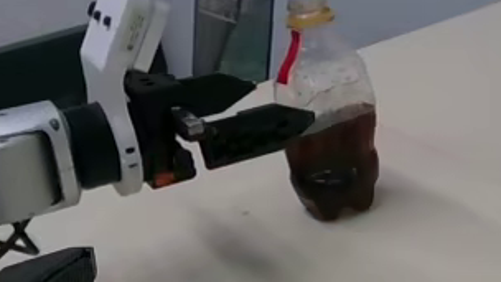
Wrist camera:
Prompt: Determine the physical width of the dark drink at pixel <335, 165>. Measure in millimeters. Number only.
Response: 61

